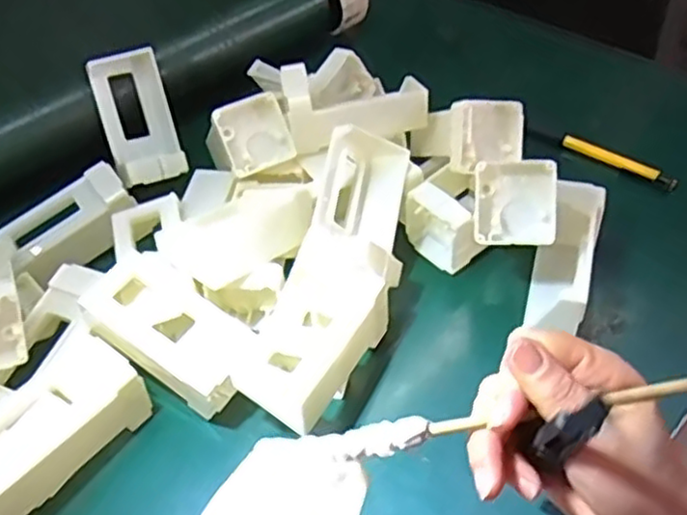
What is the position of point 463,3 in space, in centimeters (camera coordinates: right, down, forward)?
(12.8, -27.2, 74.9)

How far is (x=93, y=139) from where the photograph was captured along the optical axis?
0.598 metres

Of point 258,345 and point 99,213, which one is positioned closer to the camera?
point 258,345

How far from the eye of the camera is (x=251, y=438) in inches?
17.81

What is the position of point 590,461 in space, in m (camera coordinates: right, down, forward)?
(0.104, 0.086, 0.295)

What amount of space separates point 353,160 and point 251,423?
0.205 meters

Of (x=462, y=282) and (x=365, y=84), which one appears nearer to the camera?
(x=462, y=282)

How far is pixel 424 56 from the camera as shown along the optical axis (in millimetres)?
739

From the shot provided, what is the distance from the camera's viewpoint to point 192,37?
629 millimetres

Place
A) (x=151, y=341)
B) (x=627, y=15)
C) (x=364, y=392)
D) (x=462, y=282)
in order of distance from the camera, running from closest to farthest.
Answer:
(x=151, y=341), (x=364, y=392), (x=462, y=282), (x=627, y=15)

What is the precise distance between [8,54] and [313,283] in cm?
36.9

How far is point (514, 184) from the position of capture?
46.1 cm

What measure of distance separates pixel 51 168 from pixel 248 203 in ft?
0.699

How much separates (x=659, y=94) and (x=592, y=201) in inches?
8.82

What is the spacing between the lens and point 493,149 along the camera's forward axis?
0.535 metres

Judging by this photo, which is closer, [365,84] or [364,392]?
[364,392]

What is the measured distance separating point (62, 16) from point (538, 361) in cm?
54.9

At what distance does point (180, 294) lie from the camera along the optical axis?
0.456m

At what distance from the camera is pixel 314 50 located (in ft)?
2.419

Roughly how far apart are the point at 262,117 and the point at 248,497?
1.017 ft

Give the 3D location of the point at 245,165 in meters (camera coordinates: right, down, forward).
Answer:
(-0.074, -0.070, 0.532)

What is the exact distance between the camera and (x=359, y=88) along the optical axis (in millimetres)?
613

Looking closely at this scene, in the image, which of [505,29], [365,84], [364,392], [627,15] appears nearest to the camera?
[364,392]
